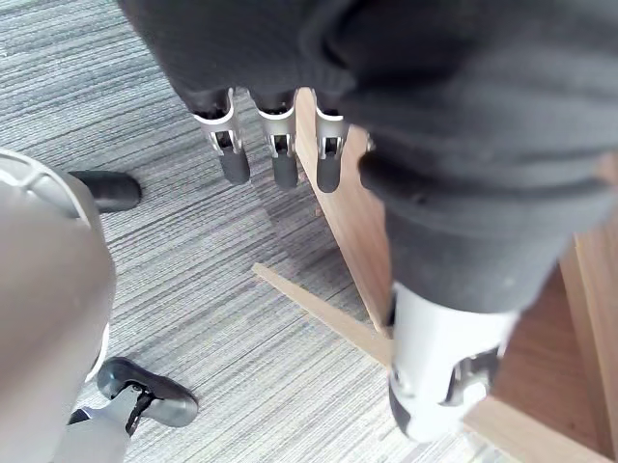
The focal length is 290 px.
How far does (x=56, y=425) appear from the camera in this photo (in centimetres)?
18.3

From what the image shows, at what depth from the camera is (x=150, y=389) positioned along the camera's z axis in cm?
51.1

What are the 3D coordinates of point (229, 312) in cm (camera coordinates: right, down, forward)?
(-17.8, 14.6, 58.3)

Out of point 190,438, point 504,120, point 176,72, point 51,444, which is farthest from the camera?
point 190,438

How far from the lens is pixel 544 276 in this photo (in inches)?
2.02

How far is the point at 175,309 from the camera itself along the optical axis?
543mm

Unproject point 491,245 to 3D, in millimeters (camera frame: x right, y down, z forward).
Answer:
(28, 1, 47)

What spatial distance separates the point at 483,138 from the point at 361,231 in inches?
22.10

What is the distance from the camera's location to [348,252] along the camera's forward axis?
66.1 cm

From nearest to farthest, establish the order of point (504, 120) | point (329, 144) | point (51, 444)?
point (504, 120), point (329, 144), point (51, 444)

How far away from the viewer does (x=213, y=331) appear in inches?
22.56

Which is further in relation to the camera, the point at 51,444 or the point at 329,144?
the point at 51,444

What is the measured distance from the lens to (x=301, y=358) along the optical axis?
0.652 meters

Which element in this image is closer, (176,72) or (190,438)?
(176,72)

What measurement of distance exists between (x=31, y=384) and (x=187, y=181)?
0.433 metres

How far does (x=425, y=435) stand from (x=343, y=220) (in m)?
0.575

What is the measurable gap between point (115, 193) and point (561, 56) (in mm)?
572

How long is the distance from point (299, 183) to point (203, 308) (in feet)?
1.051

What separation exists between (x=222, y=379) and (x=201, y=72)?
2.080 feet

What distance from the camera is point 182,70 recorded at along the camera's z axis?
6.4cm

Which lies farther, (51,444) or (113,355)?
(113,355)

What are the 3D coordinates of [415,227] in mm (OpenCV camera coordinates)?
(17, -2, 52)

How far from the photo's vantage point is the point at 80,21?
1.522 ft
